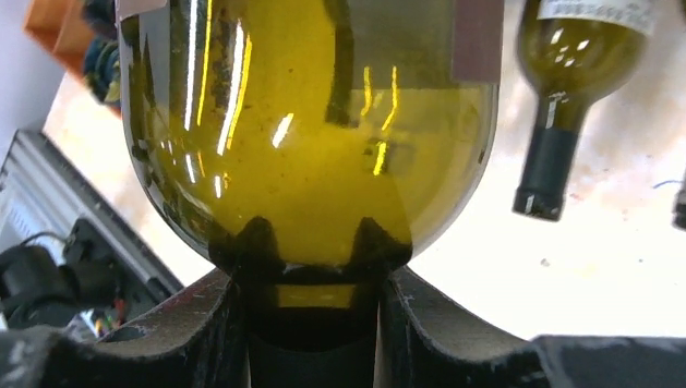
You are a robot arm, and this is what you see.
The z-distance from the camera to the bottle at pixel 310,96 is 8 centimeters.
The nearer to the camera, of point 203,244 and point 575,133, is point 203,244.
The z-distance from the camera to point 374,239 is 9 centimeters.
